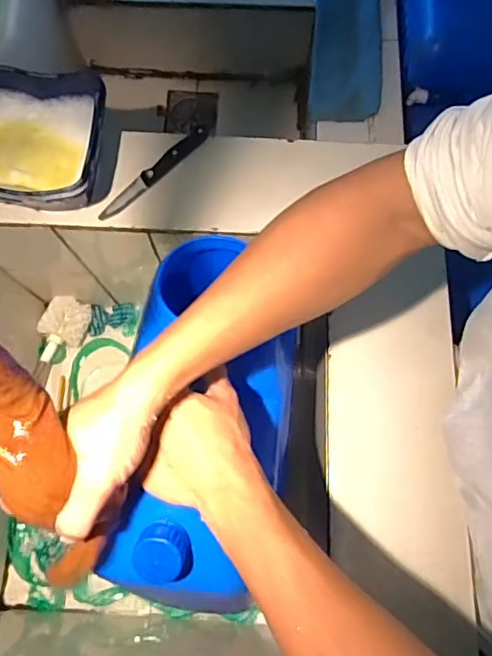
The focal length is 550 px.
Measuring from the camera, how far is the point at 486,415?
473 mm

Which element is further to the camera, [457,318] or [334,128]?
[334,128]

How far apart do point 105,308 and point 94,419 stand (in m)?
0.65

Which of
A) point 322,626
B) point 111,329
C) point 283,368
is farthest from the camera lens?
point 111,329

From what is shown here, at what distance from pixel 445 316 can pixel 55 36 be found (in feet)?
3.01

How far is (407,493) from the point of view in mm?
603

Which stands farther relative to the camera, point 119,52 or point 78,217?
point 119,52

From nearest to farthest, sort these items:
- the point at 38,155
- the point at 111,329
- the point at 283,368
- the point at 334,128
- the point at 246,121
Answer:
1. the point at 283,368
2. the point at 38,155
3. the point at 334,128
4. the point at 111,329
5. the point at 246,121

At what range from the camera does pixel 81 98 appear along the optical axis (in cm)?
64.4

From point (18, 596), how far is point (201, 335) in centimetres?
74.1

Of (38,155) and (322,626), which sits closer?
(322,626)

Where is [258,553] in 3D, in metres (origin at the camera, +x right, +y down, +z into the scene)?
(0.008, 0.144, 0.371)

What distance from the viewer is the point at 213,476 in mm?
406

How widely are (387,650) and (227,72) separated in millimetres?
1106

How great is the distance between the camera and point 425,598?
0.58m

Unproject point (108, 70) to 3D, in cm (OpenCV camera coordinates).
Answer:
(-29.7, -55.8, 115.3)

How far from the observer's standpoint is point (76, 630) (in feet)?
2.96

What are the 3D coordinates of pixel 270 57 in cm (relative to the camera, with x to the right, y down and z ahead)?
(5.1, -57.2, 111.8)

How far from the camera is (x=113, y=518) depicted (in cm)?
42.5

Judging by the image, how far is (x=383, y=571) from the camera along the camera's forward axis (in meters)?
0.60

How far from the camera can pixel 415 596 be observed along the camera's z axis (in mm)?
579

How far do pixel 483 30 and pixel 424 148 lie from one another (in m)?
0.70

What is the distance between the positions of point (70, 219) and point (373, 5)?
703 millimetres
